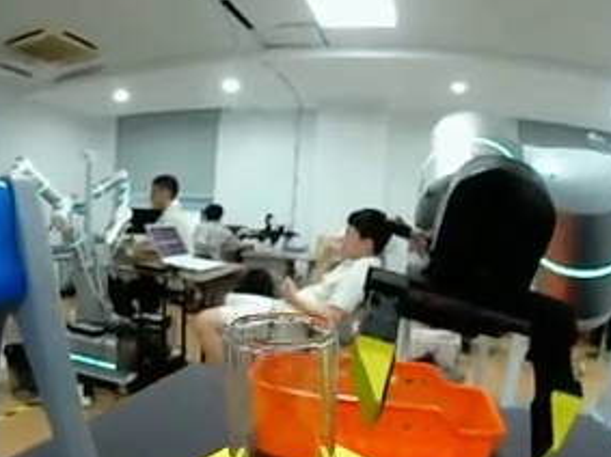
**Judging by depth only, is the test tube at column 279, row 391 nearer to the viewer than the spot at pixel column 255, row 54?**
yes

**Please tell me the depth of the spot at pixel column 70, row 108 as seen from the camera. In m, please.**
5.352m

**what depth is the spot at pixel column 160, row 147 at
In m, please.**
5.877m

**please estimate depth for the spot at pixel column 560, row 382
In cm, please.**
20.5cm

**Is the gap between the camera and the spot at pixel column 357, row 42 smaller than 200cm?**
no

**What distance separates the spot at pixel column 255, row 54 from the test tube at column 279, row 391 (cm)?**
419.3cm

